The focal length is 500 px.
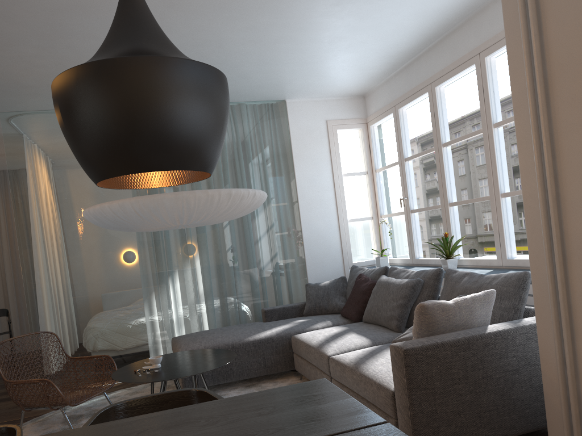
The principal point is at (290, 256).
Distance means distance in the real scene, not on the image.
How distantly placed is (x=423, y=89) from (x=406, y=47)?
16.5 inches

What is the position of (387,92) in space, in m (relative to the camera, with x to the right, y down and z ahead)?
(1.02, -1.73, 5.30)

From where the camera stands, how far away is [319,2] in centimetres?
337

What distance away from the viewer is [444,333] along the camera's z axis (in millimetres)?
2619

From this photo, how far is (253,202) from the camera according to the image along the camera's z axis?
388 centimetres

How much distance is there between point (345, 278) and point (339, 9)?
260cm

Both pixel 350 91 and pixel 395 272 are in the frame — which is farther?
pixel 350 91

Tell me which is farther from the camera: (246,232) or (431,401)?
(246,232)

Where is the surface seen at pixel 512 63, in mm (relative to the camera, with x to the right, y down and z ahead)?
(991, -860, 2250)

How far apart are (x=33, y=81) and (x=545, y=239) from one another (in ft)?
13.2

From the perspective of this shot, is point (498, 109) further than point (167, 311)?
Yes

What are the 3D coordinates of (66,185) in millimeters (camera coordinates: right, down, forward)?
(-2221, -693, 4979)

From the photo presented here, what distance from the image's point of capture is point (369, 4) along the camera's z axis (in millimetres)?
3488

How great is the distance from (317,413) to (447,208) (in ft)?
11.0

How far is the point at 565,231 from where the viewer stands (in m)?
2.08

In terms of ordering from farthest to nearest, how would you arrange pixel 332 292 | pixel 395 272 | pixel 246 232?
pixel 246 232 → pixel 332 292 → pixel 395 272

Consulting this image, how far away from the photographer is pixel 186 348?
4.27 m

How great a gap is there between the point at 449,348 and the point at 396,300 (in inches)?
57.2

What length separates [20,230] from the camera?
16.0ft

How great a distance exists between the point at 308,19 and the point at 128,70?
2.94m

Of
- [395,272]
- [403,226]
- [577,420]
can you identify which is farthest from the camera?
[403,226]

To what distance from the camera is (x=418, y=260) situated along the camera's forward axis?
16.8 feet

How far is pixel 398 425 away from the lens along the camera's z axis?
2.55m
